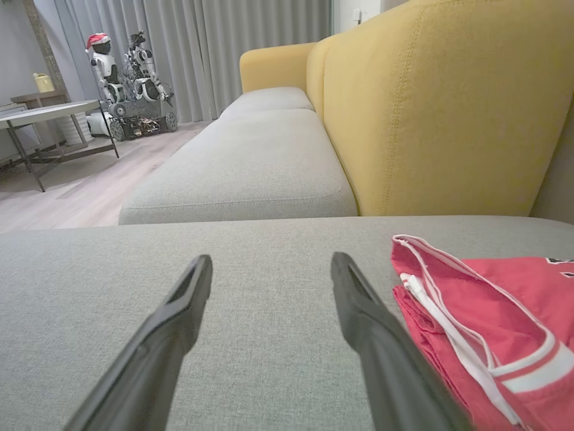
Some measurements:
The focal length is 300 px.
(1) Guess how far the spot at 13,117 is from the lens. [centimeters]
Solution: That's 173 cm.
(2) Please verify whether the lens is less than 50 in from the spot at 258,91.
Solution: no
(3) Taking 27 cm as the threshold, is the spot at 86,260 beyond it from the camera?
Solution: yes
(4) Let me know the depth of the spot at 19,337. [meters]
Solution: About 0.26 m from the camera.
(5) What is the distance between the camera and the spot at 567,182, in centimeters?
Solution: Around 52 cm.
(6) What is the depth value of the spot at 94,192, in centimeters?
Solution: I'd say 173 cm.
